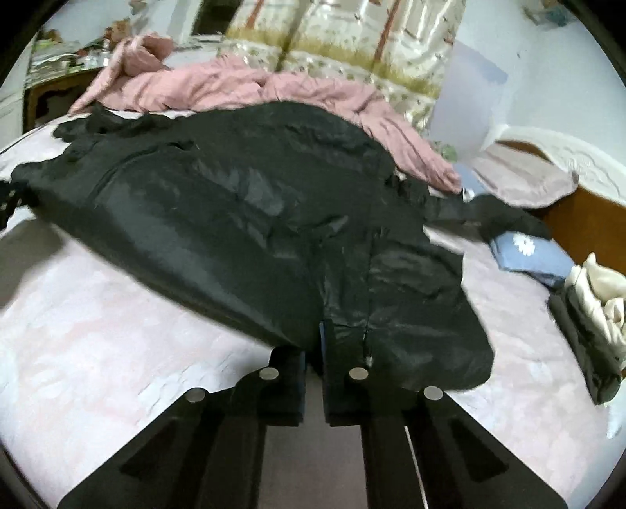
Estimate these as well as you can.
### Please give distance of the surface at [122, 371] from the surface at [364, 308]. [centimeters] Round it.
Looks like 15 cm.

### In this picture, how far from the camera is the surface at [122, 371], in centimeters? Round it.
About 9 cm from the camera.

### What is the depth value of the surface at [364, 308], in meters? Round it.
Roughly 0.15 m.

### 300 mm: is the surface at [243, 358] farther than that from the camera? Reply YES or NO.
NO

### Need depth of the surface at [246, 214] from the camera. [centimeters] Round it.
Around 19 cm.

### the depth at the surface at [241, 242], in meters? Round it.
Maybe 0.15 m.

